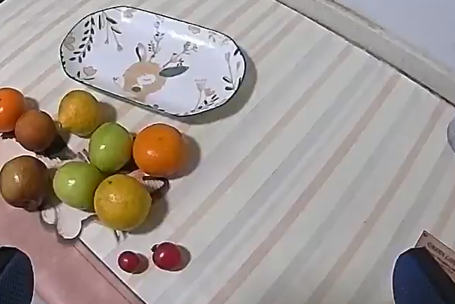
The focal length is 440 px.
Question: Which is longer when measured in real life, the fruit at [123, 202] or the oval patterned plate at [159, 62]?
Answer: oval patterned plate

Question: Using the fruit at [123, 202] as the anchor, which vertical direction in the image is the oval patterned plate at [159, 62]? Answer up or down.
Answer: up

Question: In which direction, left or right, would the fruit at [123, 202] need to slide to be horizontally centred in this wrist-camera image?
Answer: right

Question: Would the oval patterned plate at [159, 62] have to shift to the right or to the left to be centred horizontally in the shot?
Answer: right

